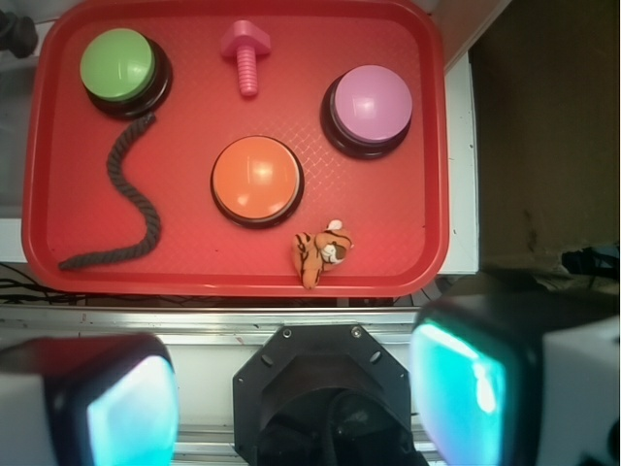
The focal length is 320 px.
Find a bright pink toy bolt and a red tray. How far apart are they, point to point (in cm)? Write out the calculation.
Bright pink toy bolt: pixel (246, 56), depth ≈ 30.5 cm
Red tray: pixel (388, 243), depth ≈ 31.2 cm
Offset across the image ≈ 22.8 cm
Depth offset = 31.2 - 30.5 = 0.7 cm
Distance = √(offset across the image² + depth offset²) = √(22.8² + 0.7²) = 22.8 cm
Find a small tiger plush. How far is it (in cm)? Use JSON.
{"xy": [320, 252], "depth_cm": 28.6}
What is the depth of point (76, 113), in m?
0.316
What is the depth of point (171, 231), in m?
0.310
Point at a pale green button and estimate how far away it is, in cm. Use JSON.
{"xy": [120, 69], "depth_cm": 28.4}
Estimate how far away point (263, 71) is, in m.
0.319
